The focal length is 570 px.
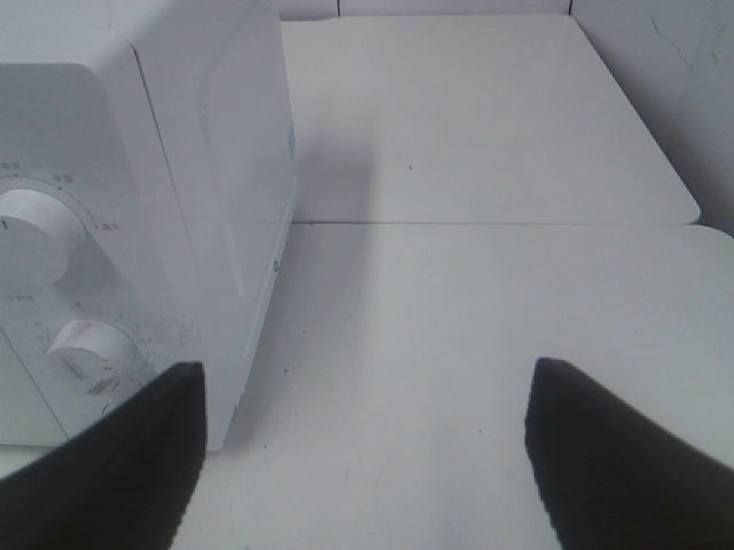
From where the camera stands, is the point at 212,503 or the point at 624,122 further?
the point at 624,122

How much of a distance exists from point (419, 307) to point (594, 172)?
10.93 inches

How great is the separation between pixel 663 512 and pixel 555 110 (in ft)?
2.31

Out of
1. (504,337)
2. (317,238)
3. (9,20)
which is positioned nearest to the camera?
(9,20)

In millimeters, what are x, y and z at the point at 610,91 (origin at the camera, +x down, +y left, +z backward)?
(-210, -317, -751)

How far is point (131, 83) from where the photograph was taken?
22.4 centimetres

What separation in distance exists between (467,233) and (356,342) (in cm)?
16.6

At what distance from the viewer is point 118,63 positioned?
216 mm

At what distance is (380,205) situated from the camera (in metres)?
0.57

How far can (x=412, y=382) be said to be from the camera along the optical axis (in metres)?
0.40

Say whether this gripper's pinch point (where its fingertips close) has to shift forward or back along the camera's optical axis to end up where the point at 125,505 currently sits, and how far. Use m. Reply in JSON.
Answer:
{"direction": "back", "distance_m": 0.038}

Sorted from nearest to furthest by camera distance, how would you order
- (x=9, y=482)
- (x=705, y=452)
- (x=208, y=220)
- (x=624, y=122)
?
(x=9, y=482) < (x=208, y=220) < (x=705, y=452) < (x=624, y=122)

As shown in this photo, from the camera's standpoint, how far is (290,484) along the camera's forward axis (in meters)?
0.35

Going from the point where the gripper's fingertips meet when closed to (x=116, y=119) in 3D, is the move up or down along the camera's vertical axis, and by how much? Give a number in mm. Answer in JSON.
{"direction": "up", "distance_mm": 81}

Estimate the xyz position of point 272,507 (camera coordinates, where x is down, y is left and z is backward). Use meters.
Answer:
(0.149, 0.055, -0.336)

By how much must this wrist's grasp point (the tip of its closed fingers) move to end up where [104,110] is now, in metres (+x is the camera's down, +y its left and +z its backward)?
(-0.083, 0.096, -0.091)

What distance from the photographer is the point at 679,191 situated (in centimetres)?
57.5

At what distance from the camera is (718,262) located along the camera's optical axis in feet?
1.62

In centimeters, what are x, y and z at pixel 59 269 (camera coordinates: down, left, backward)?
(0.7, 12.8, -24.0)

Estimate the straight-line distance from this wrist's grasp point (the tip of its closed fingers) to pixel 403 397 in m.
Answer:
0.28

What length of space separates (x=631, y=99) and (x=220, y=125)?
1.981ft

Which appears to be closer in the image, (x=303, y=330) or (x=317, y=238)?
(x=303, y=330)

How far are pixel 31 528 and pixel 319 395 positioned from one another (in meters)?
0.34

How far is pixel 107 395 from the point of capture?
1.045ft

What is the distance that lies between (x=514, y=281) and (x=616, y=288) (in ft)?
0.27

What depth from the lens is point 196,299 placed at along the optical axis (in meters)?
0.30

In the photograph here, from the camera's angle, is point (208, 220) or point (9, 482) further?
point (208, 220)
